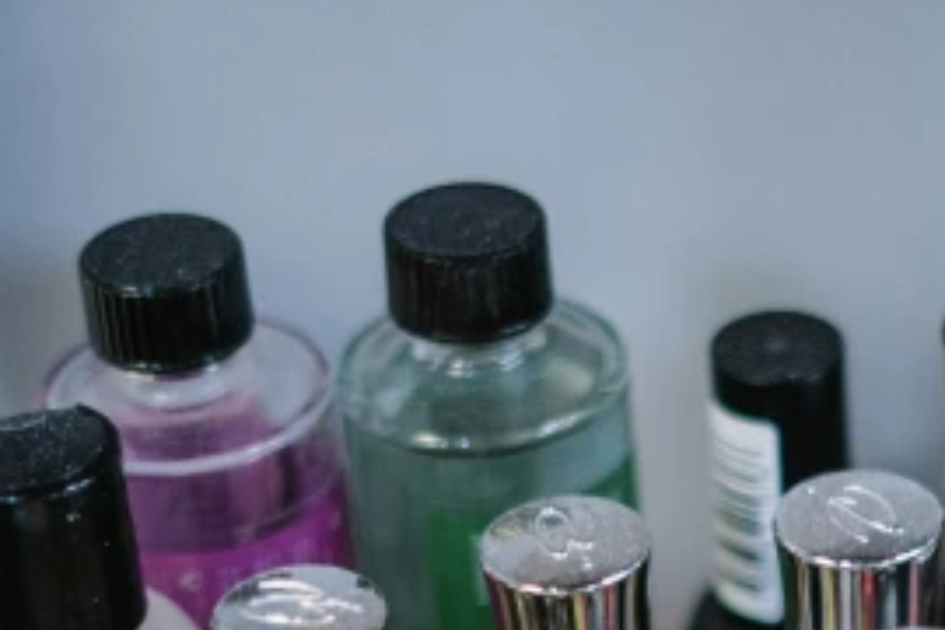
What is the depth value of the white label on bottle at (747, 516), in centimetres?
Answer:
Around 66.5 centimetres
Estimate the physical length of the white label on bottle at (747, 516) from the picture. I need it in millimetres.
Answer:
Around 27 millimetres
